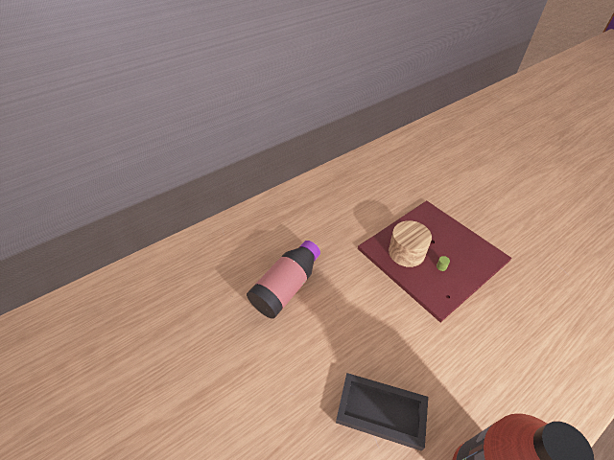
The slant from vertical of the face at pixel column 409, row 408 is 90°.
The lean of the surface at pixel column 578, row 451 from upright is 90°.
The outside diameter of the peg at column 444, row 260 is 14 mm.
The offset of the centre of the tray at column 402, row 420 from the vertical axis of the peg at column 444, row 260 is 218 mm.
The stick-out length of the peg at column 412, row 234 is 41 mm.
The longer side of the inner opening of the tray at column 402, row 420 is 76 mm.
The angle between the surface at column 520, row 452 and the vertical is 31°.
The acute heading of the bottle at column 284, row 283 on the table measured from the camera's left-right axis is 54°.
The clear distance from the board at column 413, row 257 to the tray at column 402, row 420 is 103 mm.
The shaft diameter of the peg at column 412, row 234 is 53 mm.
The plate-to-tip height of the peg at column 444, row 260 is 16 mm.
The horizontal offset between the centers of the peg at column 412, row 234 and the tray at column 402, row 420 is 225 mm.
